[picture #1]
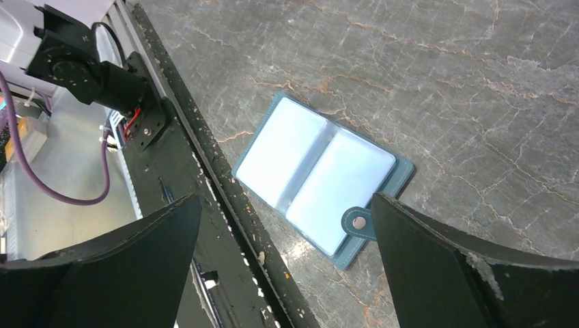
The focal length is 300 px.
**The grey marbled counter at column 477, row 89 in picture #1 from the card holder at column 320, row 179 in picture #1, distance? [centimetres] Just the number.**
14.1

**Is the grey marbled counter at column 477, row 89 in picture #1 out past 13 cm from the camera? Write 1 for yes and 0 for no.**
1

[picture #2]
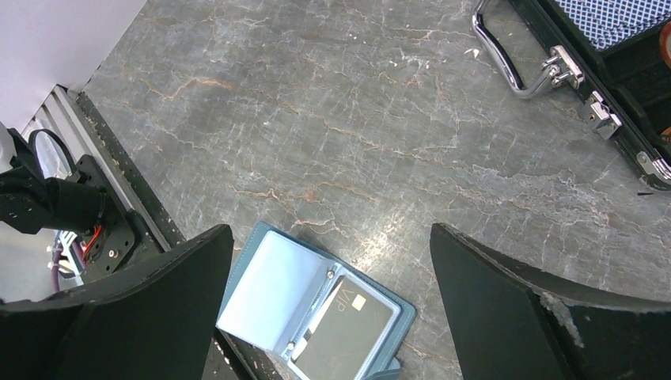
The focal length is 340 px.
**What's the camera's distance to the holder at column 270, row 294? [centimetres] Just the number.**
29.0

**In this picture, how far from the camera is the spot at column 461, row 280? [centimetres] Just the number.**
11.4

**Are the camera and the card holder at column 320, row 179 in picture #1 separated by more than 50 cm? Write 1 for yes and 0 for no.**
0

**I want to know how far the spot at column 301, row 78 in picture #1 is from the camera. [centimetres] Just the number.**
31.3

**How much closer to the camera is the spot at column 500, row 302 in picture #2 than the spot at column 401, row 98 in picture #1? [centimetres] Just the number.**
16.3

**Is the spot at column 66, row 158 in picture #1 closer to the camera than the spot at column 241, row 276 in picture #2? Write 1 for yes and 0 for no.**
0

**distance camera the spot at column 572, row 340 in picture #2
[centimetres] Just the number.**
6.1

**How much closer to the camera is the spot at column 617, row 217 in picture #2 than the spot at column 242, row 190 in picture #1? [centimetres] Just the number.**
9.7

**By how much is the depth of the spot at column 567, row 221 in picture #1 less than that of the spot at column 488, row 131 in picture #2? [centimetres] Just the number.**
9.9

